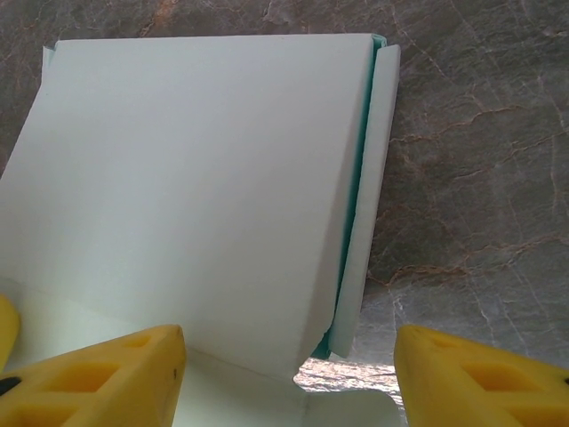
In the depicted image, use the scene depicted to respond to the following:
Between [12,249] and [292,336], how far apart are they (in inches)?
4.63

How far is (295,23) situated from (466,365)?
5.88 inches

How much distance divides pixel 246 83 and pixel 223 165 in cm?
3.1

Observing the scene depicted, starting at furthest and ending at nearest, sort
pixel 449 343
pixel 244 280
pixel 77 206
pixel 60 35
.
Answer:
pixel 60 35 → pixel 77 206 → pixel 244 280 → pixel 449 343

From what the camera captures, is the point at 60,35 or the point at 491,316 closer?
the point at 491,316

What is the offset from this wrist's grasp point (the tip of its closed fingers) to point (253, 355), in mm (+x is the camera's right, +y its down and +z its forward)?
(-10, 5, 2)

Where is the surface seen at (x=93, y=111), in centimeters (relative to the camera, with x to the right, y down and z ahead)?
(-7.8, -4.0, 13.8)

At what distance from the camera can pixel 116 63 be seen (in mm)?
141

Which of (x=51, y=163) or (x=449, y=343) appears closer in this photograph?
(x=449, y=343)

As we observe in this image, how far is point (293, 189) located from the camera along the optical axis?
0.105m

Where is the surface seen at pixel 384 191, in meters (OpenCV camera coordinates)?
(0.041, -0.008, 0.146)

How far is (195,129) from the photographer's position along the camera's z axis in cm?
12.2

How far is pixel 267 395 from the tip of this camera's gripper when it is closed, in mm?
15

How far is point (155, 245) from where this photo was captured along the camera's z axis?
4.50 inches

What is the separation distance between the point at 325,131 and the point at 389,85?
1.11 inches

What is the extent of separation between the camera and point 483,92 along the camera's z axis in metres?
0.131

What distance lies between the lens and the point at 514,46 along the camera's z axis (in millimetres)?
127

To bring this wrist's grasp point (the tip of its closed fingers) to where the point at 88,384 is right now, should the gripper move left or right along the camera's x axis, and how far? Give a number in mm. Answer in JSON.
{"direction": "left", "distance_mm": 42}

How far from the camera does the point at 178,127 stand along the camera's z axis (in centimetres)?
12.4

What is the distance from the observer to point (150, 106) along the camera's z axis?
13.0cm

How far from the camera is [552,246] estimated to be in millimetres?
126

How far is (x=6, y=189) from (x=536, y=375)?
0.599 ft

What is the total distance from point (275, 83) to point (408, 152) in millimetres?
62

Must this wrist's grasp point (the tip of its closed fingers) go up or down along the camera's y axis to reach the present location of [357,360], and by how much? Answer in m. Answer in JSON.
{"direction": "down", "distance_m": 0.032}

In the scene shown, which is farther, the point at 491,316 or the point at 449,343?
the point at 491,316

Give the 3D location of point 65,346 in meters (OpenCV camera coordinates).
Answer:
(-0.076, 0.046, 0.117)

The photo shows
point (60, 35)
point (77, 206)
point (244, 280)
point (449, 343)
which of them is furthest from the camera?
point (60, 35)
